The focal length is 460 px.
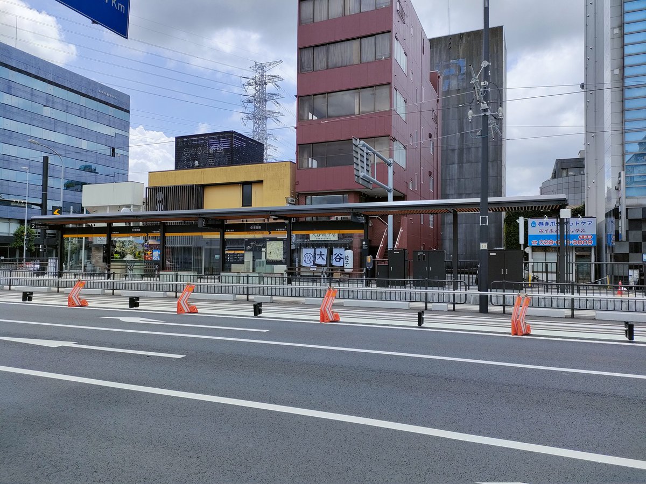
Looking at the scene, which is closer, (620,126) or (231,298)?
(231,298)

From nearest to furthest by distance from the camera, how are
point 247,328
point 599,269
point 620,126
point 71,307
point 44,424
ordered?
point 44,424, point 247,328, point 71,307, point 599,269, point 620,126

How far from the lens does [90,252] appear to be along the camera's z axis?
96.6ft

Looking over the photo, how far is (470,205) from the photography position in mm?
20203

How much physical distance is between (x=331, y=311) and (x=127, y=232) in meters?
19.0

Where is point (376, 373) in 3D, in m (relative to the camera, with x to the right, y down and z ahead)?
(0.84, 2.07, 7.23)

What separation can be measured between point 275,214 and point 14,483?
68.9ft

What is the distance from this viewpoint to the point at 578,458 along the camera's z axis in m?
4.23

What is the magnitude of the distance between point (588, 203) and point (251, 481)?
2297 inches

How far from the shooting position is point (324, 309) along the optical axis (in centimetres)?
1355

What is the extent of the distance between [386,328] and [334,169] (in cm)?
2364

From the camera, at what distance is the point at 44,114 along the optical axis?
73812mm

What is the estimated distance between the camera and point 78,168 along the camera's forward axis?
79.9 m

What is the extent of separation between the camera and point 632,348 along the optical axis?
31.7 ft

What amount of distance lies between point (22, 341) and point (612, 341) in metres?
13.0

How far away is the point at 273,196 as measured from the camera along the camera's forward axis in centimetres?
3697

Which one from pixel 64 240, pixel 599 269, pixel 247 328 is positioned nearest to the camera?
pixel 247 328

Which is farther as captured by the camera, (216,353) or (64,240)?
(64,240)

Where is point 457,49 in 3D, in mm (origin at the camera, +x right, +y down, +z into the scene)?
(21501, -30685, 73188)

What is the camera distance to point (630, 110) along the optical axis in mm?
35812

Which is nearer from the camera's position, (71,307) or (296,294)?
(71,307)

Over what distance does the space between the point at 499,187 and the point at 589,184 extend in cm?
1863

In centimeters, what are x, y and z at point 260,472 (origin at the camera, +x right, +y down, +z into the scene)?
(-53, 196, 389)
